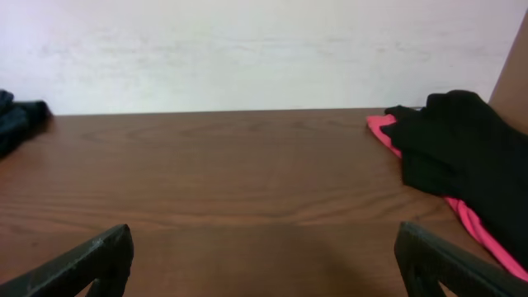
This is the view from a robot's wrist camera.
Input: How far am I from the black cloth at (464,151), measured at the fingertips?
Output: Close to 16.4 in.
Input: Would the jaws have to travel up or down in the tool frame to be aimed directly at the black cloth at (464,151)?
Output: Move down.
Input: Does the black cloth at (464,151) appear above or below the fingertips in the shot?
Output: The black cloth at (464,151) appears above the fingertips in the shot.
